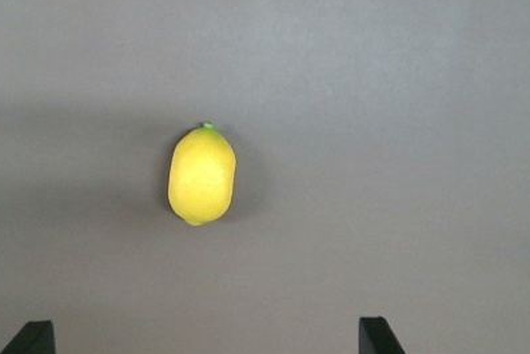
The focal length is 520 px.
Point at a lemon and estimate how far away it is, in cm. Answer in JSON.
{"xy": [204, 158], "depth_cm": 44.3}
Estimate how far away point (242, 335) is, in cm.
52.3
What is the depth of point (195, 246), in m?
0.512
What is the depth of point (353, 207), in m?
0.513
